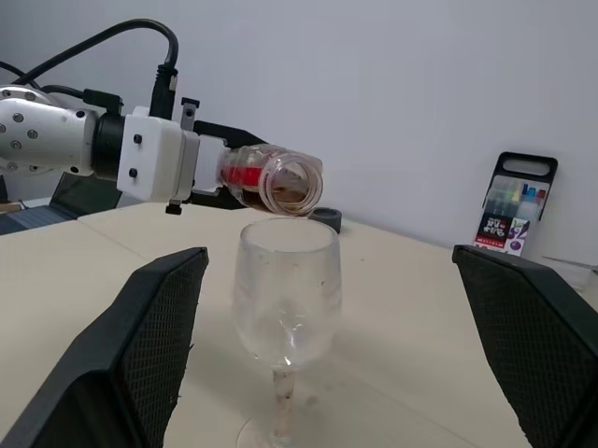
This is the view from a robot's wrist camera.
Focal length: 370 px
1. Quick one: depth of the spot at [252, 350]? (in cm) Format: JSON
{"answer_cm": 22.9}
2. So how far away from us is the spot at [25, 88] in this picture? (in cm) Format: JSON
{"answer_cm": 23.0}
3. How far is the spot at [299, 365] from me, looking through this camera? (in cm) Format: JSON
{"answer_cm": 22.9}
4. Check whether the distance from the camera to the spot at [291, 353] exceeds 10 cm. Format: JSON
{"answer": true}
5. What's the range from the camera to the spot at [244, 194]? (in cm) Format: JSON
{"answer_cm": 24.1}
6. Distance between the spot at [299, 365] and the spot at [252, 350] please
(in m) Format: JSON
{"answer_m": 0.031}
